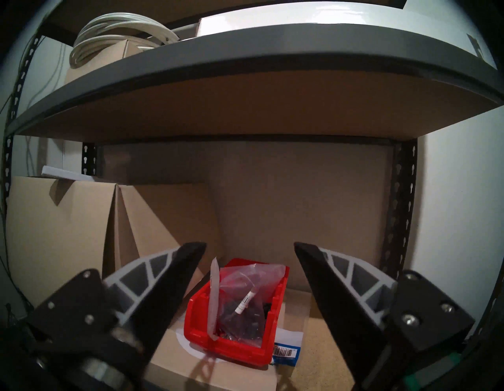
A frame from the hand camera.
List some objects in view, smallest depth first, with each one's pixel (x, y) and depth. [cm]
- brown cardboard box: [171, 367]; 18.6 cm
- red plastic bin: [195, 328]; 20.6 cm
- clear plastic bag: [245, 292]; 23.5 cm
- brown cardboard box: [120, 50]; 23.8 cm

